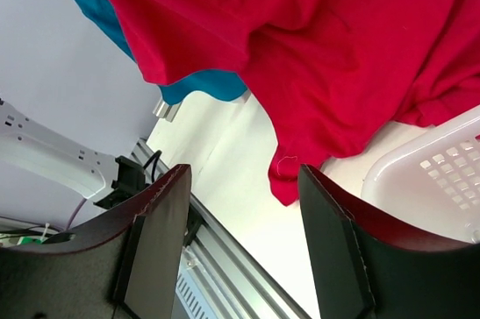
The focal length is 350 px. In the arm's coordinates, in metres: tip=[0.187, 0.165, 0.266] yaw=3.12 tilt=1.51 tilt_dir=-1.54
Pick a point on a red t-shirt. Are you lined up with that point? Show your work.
Red t-shirt: pixel (360, 19)
Going straight down, the gripper lands at: (453, 263)
Offset right in the picture ≈ 0.017 m, after correcting for the viewing angle (in raw pixels, the point is left of the landing spot)
Offset up in the picture ≈ 0.227 m
Picture right, in the arm's axes = (cos(yaw), sin(yaw)) = (cos(3.12), sin(3.12)) = (-1.000, 0.022)
Picture up, in the arm's axes = (-sin(yaw), cos(yaw)) = (-0.022, -1.000)
Move = offset right · picture right + offset up · picture up = 0.017 · (-1.000, 0.022) + 0.227 · (-0.022, -1.000) = (-0.022, -0.227) m
New position = tip + move = (0.187, 0.165) + (-0.022, -0.227) = (0.165, -0.062) m
Distance to move = √((-0.022)² + (-0.227)²) = 0.228 m
Lined up (within 0.02 m)? 0.228 ≥ 0.02, so no
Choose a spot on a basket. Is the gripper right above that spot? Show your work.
Basket: pixel (453, 181)
Going straight down, the gripper lands at: (453, 263)
Offset right in the picture ≈ 0.035 m
Offset up in the picture ≈ 0.048 m
Picture right, in the arm's axes = (cos(yaw), sin(yaw)) = (cos(3.12), sin(3.12)) = (-1.000, 0.022)
Picture up, in the arm's axes = (-sin(yaw), cos(yaw)) = (-0.022, -1.000)
Move = offset right · picture right + offset up · picture up = 0.035 · (-1.000, 0.022) + 0.048 · (-0.022, -1.000) = (-0.036, -0.047) m
New position = tip + move = (0.187, 0.165) + (-0.036, -0.047) = (0.151, 0.118) m
Distance to move = √((-0.036)² + (-0.047)²) = 0.059 m
Lined up (within 0.02 m)? 0.059 ≥ 0.02, so no
